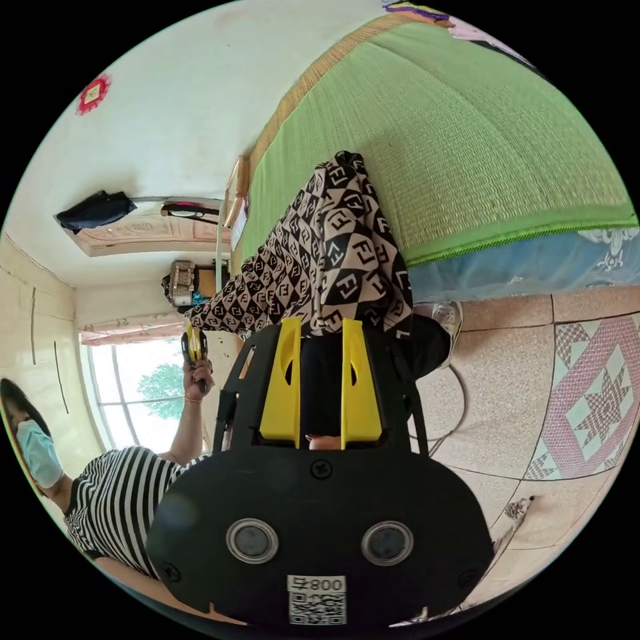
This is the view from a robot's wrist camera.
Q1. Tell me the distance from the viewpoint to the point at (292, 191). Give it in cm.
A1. 43

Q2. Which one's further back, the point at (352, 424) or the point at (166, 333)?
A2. point at (166, 333)

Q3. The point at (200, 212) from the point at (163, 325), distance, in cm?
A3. 233

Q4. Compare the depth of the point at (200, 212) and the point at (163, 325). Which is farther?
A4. point at (163, 325)

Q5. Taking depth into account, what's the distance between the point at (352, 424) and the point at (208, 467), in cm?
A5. 5

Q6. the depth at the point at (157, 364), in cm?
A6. 258

